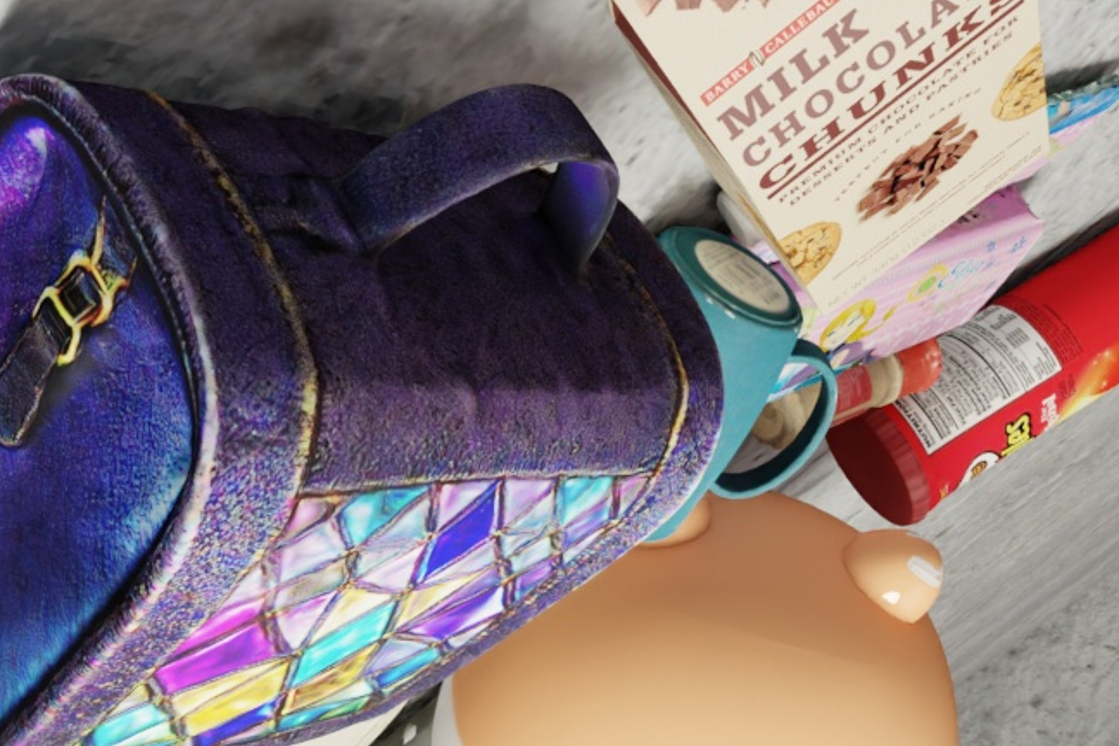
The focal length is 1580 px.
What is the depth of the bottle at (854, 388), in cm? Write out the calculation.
Edge pixels: (751, 434), (941, 356)
Actual size ≈ 10.5 cm
Size in pixels = √((941 − 751)² + (434 − 356)²) = 205 px
Distance from the camera = focal length × actual size / size in pixels = 1580 × 10.5 / 205 = 80.9 cm
